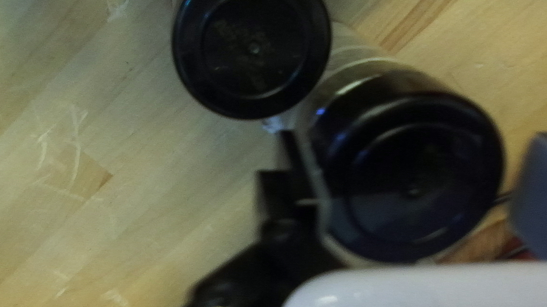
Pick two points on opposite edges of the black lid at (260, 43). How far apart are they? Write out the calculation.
Actual size: about 4.4 cm
Opposite edges: (181, 4), (321, 74)
Apparent size = sqrt((321 - 181)^2 + (74 - 4)^2) = 157 px
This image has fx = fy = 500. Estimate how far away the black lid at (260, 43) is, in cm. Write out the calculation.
Distance = focal length * actual size / apparent size = 500 * 4.4 / 157 = 14.0 cm
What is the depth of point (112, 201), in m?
0.28
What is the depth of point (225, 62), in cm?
13.6
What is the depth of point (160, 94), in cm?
25.2
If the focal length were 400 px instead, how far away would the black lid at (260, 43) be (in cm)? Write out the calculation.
Distance = focal length * actual size / apparent size = 400 * 4.4 / 157 = 11.2 cm
